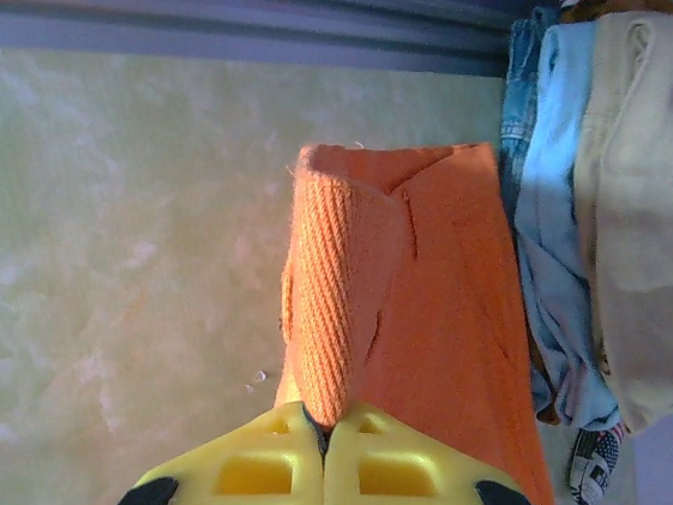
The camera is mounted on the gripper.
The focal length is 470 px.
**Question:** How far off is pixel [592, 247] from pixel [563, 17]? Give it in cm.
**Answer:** 19.5

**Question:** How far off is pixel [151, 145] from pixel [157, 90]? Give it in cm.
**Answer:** 2.9

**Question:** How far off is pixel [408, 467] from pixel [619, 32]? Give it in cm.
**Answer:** 36.6

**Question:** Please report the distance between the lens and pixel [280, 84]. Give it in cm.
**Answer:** 28.9

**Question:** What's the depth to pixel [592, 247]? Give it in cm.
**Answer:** 36.4

